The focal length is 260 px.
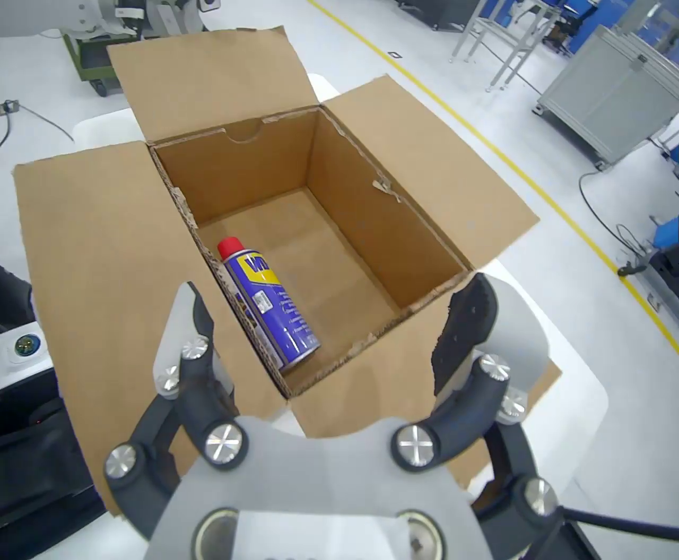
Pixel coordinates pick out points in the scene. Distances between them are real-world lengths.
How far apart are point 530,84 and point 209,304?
14.633ft

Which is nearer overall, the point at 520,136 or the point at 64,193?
the point at 64,193

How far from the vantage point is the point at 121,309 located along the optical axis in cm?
18.3

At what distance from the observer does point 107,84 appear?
1345 millimetres

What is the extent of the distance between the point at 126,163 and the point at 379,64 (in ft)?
9.277

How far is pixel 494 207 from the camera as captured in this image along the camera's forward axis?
0.973ft

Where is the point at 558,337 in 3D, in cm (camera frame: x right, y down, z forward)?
(44.2, 12.1, 45.0)

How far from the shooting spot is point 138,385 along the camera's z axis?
6.53 inches

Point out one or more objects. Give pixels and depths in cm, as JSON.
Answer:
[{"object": "box", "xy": [80, 239], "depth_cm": 19.7}]

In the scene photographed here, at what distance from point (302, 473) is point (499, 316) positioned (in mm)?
69

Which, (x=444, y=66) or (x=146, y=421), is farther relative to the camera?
(x=444, y=66)

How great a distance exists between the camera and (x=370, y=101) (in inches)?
13.86

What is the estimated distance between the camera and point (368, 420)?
19.2 cm

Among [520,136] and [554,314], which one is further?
[520,136]

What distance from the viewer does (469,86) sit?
2.463 meters

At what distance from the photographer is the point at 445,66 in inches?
101.28

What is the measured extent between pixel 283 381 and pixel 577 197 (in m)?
2.816

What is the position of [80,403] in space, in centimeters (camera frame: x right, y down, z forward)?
(-15.6, 8.3, 15.2)
